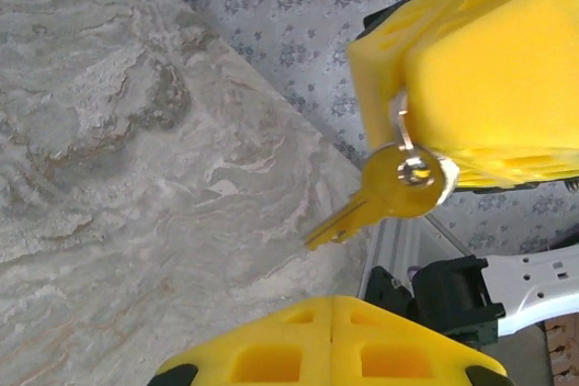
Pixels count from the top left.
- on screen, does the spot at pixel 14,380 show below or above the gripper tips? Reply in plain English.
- The spot at pixel 14,380 appears below the gripper tips in the shot.
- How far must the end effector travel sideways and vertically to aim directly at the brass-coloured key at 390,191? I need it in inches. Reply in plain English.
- The offset is 0.5 inches right and 1.0 inches up.
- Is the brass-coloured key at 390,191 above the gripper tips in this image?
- Yes.
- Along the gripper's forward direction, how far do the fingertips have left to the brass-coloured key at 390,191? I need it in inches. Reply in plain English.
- Approximately 0.5 inches.
